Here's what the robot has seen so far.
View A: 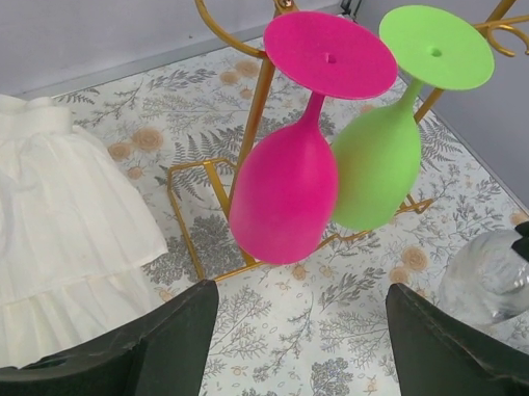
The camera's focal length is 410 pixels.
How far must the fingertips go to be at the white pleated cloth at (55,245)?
0.369 m.
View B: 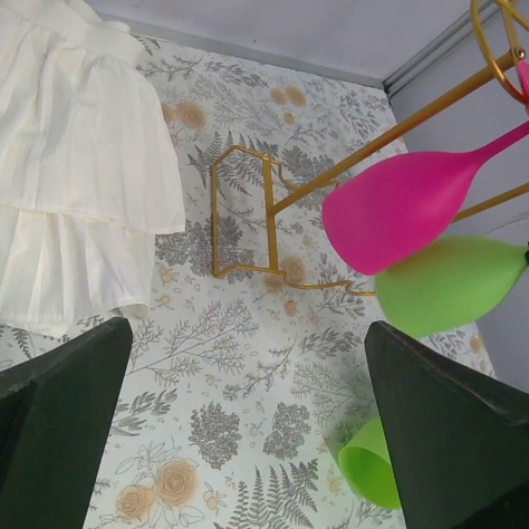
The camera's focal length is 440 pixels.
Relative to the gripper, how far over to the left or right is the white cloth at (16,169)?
Maybe 0.198 m to the left.
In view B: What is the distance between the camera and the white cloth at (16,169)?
Estimated at 0.367 m.
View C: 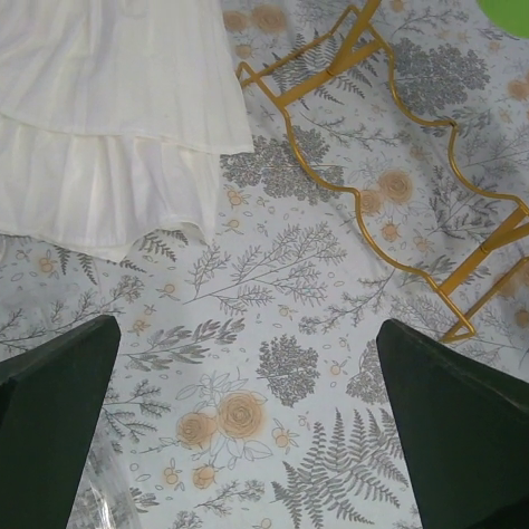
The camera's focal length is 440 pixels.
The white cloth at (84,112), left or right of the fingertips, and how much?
0.139 m to the left, roughly.
